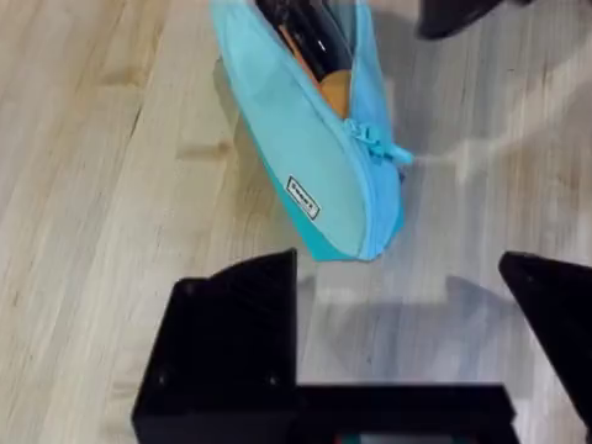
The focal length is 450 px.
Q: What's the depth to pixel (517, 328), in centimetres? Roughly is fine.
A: Approx. 32 cm
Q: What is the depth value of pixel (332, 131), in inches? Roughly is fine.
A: Approx. 11 in
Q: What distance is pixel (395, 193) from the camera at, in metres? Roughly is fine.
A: Approx. 0.31 m
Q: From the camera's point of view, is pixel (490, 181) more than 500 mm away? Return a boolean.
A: False
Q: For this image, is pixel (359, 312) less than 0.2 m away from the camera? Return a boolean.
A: False
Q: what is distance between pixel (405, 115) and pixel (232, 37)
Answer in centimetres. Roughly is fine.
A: Approx. 15 cm
